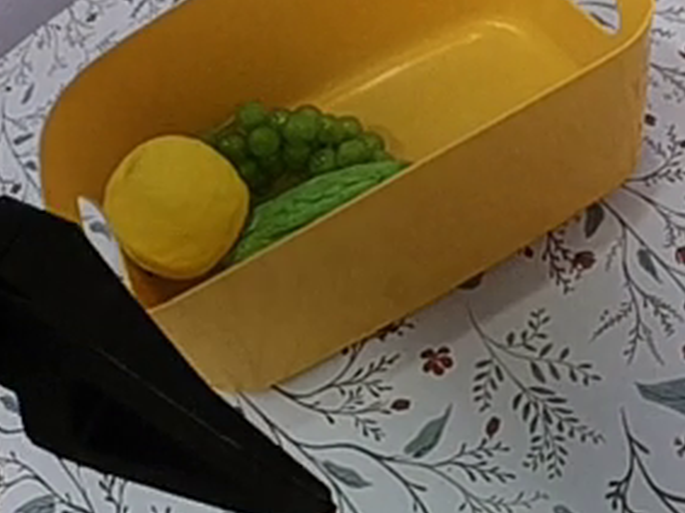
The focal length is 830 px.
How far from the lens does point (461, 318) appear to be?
0.424 metres

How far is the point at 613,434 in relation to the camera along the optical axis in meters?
0.361

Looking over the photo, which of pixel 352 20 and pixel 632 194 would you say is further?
pixel 352 20

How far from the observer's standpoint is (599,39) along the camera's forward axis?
0.431 metres

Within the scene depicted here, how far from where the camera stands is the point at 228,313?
357 millimetres

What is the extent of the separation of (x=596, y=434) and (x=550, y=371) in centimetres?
4.1

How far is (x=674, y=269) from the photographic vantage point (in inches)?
15.62

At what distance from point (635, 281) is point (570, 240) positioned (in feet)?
0.143

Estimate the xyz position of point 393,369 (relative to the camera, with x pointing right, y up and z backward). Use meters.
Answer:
(0.026, -0.058, -0.421)

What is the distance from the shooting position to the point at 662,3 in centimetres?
50.7

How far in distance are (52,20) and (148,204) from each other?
44.1 centimetres

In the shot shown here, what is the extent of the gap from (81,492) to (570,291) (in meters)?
0.294

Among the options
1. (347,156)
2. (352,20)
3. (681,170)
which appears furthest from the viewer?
(352,20)

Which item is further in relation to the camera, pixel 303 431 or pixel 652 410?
pixel 303 431

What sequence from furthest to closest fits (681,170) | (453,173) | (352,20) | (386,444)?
(352,20) > (681,170) > (386,444) > (453,173)

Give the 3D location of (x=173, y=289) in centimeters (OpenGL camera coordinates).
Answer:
(-9.4, -1.7, -45.4)

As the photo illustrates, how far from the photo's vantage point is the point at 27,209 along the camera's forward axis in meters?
0.155

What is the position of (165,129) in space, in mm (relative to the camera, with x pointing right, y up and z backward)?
(-111, 80, -506)

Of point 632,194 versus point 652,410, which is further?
point 632,194

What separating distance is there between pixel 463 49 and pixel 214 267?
8.58 inches

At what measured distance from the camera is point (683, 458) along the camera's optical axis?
34.3 cm

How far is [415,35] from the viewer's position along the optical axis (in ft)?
1.745

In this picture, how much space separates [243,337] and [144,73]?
19.6cm
